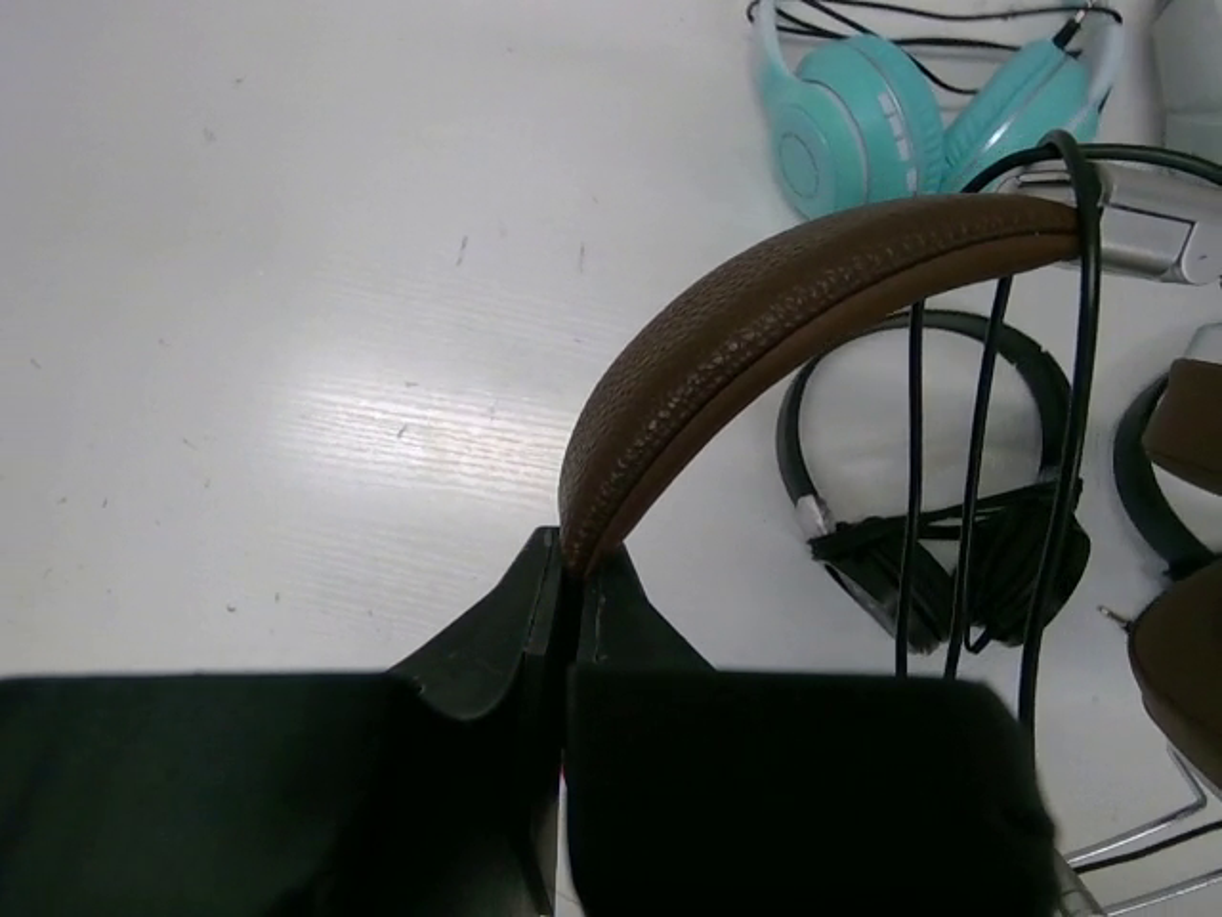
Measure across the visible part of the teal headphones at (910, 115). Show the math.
Actual size ~ 14.8 cm
Edge pixels: (765, 107), (1096, 126)
Apparent size = sqrt((1096 - 765)**2 + (126 - 107)**2) = 332 px
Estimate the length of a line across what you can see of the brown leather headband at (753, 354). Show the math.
Actual size ~ 7.9 cm
Edge pixels: (561, 480), (998, 195)
Apparent size = sqrt((998 - 561)**2 + (480 - 195)**2) = 522 px
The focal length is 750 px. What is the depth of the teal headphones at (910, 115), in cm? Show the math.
Depth = focal length * actual size / apparent size = 750 * 14.8 / 332 = 33.4 cm
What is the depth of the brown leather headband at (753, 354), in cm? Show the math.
Depth = focal length * actual size / apparent size = 750 * 7.9 / 522 = 11.4 cm
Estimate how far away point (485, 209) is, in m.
0.40
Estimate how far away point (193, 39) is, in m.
0.41
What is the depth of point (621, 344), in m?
0.40
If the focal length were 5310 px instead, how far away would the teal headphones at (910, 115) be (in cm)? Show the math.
Depth = focal length * actual size / apparent size = 5310 * 14.8 / 332 = 236.7 cm
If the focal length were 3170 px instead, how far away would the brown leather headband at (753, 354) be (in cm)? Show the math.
Depth = focal length * actual size / apparent size = 3170 * 7.9 / 522 = 48.0 cm
